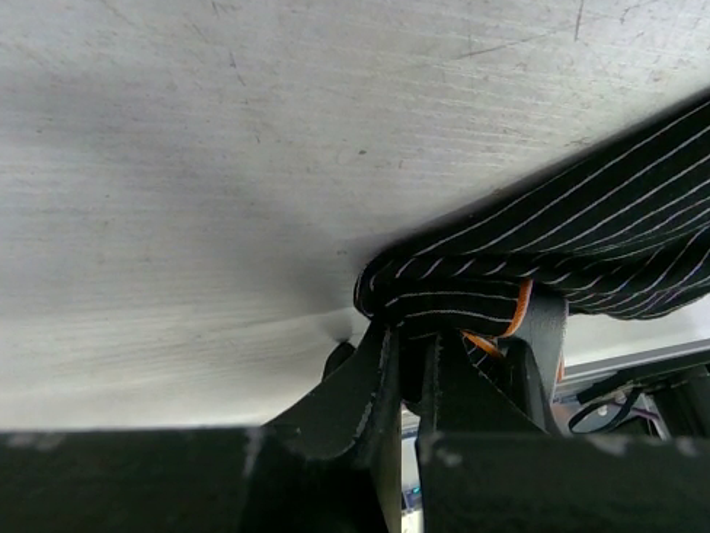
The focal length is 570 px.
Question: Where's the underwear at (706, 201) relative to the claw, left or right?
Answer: From what I can see, right.

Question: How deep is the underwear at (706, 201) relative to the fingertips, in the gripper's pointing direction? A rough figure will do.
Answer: I'd say 1 cm.

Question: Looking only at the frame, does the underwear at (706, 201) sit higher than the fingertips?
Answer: Yes.

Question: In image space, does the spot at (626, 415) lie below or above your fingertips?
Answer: In the picture, the spot at (626, 415) is below the fingertips.

